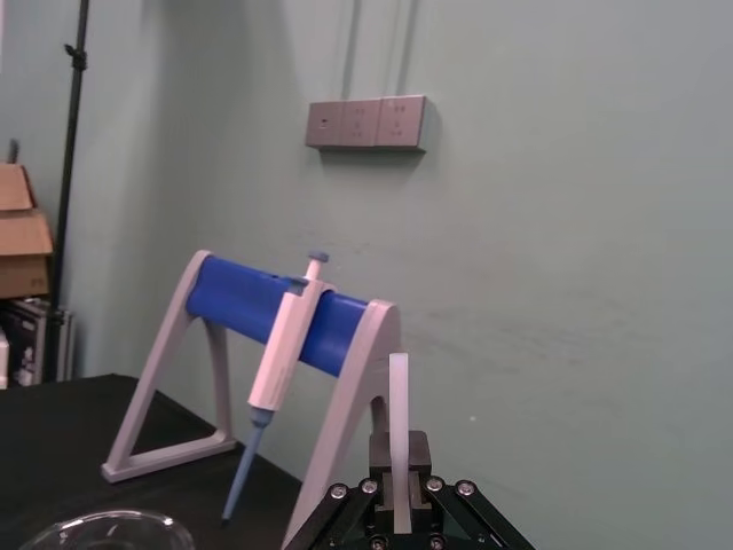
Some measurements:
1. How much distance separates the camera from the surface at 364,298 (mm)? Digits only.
862
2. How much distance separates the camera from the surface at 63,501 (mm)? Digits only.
468
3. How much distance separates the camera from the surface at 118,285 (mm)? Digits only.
1419
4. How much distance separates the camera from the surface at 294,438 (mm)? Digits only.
948
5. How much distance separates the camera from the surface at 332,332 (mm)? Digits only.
401
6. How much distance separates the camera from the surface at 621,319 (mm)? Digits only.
615
